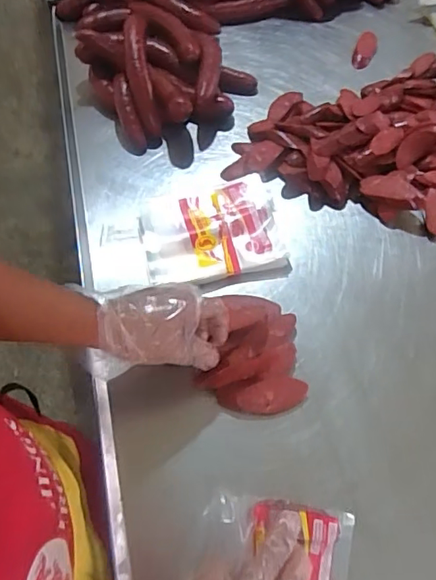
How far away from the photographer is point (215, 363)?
0.649 m

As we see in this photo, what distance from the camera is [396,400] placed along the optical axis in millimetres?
698

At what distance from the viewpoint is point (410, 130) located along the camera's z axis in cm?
84.8

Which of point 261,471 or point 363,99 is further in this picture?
point 363,99

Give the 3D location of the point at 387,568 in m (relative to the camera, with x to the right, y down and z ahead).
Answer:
(0.181, 0.290, 0.600)

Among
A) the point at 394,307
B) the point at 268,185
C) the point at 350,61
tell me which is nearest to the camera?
the point at 394,307

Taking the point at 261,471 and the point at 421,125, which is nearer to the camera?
the point at 261,471

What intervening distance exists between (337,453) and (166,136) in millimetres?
592

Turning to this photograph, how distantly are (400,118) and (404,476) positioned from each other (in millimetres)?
567

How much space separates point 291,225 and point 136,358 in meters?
0.357

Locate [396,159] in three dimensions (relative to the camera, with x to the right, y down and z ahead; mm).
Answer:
(291, -220, 838)

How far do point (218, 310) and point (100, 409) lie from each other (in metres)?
0.193

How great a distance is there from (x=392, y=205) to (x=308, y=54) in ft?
1.362

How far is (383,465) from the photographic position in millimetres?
660

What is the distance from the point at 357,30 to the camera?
1.047 m

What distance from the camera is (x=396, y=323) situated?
2.441 ft

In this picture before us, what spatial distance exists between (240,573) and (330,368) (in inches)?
10.78

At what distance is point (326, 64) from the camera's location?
99.5 centimetres

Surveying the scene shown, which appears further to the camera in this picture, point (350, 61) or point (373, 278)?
point (350, 61)

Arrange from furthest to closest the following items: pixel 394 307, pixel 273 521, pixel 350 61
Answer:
pixel 350 61
pixel 394 307
pixel 273 521

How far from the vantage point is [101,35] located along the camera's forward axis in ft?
2.889

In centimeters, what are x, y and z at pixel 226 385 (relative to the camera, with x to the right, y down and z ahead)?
(1.2, 11.1, 67.3)

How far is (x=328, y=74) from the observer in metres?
0.985
